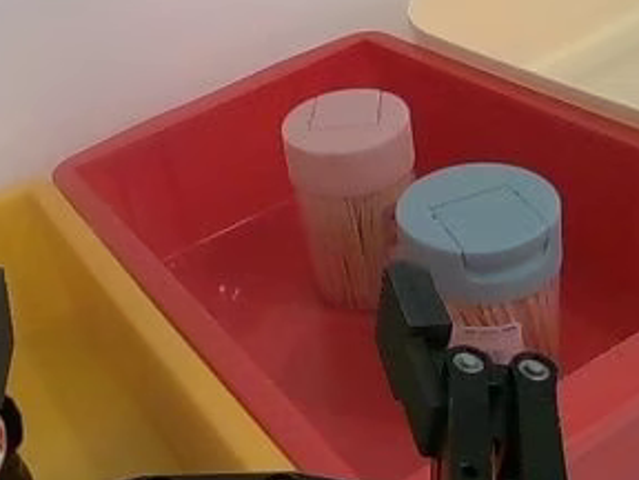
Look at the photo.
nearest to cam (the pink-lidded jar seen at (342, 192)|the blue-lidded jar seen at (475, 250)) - the blue-lidded jar
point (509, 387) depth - 15.7 cm
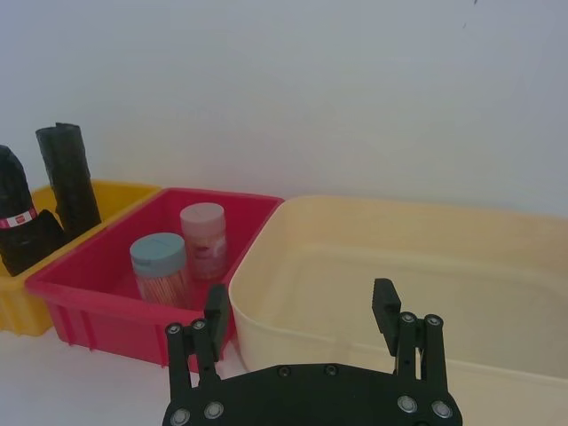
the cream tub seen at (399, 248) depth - 39.2 cm
